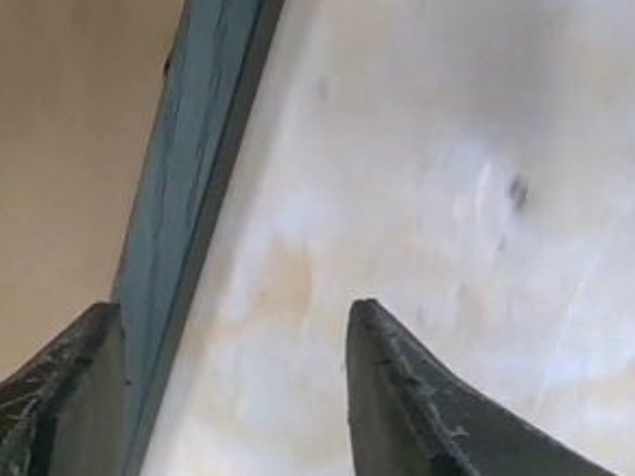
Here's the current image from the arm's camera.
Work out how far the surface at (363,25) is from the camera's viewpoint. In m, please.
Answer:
Approximately 0.185 m.
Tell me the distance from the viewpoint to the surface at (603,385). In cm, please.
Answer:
Approximately 20.2 cm.
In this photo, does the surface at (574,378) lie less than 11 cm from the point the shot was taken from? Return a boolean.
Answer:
False
